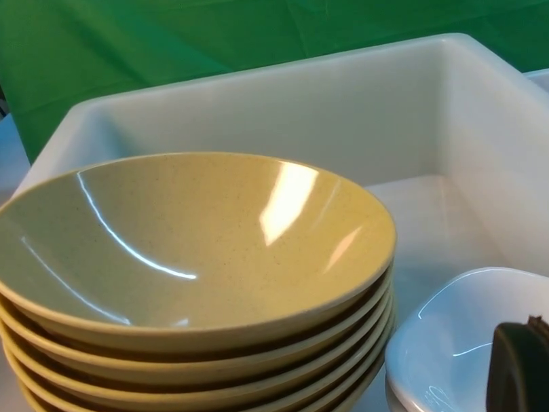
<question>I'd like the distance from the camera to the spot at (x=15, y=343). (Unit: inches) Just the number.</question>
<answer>11.3</answer>
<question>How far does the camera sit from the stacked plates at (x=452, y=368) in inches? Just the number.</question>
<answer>11.7</answer>
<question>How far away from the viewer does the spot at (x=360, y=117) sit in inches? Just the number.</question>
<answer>23.7</answer>
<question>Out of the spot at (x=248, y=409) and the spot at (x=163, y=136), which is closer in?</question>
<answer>spot at (x=248, y=409)</answer>
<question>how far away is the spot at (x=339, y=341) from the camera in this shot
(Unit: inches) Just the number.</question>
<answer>11.0</answer>
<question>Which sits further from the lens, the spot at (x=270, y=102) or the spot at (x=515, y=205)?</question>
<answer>spot at (x=270, y=102)</answer>
